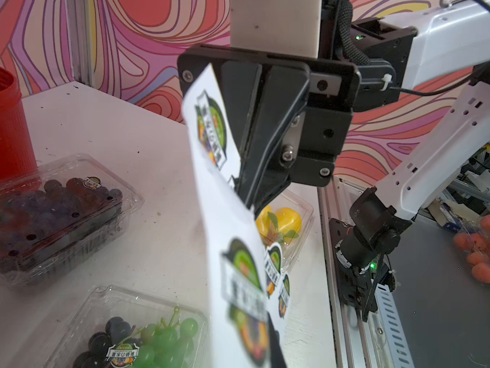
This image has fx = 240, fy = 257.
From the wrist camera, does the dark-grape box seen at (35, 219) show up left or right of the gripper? left
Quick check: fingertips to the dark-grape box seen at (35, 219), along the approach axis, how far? 16.8cm
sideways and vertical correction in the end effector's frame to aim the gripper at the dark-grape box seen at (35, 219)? left: 25.0cm; down: 6.5cm
